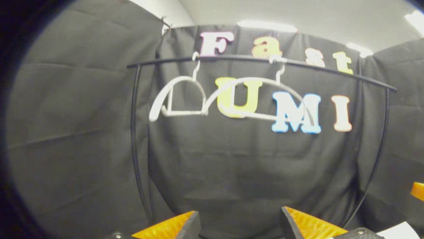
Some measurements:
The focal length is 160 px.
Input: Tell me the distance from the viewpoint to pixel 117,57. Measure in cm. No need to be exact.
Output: Pixel 117,57 sits about 91 cm away.
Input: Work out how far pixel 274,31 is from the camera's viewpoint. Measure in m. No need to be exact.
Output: Maybe 1.11 m.
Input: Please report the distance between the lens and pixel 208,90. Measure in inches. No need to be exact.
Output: Roughly 49 in.
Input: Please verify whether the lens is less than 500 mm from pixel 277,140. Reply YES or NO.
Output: NO
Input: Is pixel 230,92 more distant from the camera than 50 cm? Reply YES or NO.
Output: YES
